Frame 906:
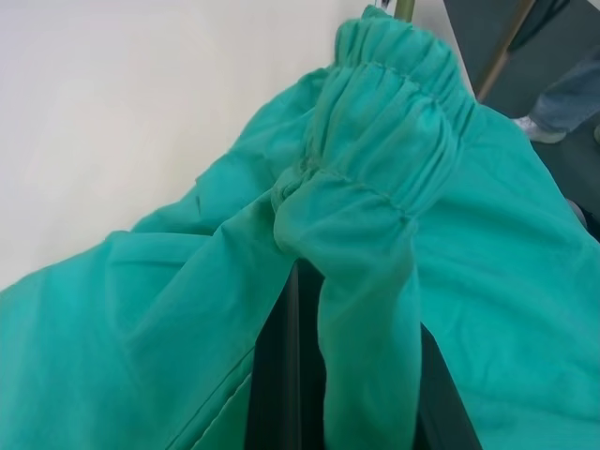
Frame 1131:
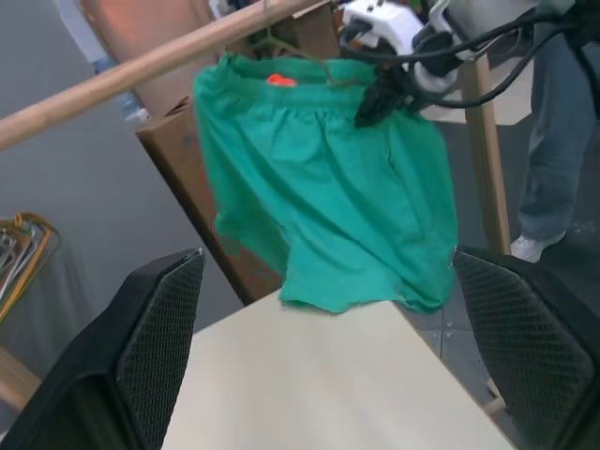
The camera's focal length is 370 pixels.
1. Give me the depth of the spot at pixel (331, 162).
Around 49.0cm.
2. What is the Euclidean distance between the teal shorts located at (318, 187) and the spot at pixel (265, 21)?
Close to 20.6cm.
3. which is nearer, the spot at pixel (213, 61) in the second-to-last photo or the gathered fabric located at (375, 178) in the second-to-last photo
The gathered fabric located at (375, 178) in the second-to-last photo is closer.
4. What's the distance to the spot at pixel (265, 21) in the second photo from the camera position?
Around 40.1cm.
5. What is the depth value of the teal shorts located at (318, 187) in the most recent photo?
The camera is 49.3cm from the teal shorts located at (318, 187) in the most recent photo.
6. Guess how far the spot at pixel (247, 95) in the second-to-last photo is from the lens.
Its depth is about 25.5cm.
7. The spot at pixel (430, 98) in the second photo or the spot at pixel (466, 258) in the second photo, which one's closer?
It looks like the spot at pixel (466, 258) in the second photo is nearer.
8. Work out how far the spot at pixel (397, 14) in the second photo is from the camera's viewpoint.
It's 35.6cm away.
